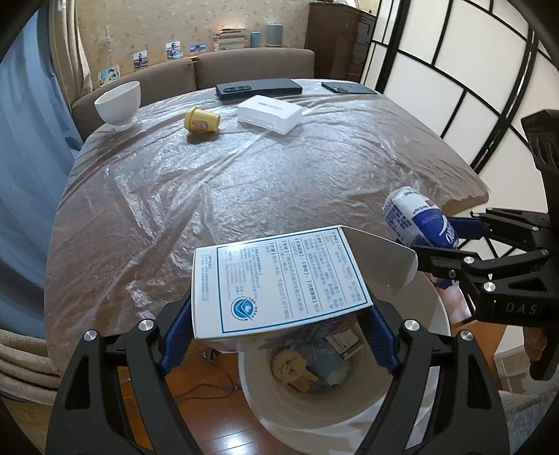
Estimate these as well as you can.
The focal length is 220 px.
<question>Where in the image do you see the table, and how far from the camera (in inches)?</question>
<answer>(266, 182), 7.5 inches</answer>
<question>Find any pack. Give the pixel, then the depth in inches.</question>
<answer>(416, 217), 5.1 inches</answer>
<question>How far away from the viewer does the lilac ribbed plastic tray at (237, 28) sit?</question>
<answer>I don't see any lilac ribbed plastic tray in this image.</answer>
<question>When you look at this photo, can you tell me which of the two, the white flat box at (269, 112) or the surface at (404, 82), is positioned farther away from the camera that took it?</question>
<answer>I think the surface at (404, 82).</answer>
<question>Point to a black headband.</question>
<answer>I can't see the black headband here.</answer>
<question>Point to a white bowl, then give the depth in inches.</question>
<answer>(119, 102), 7.8 inches</answer>
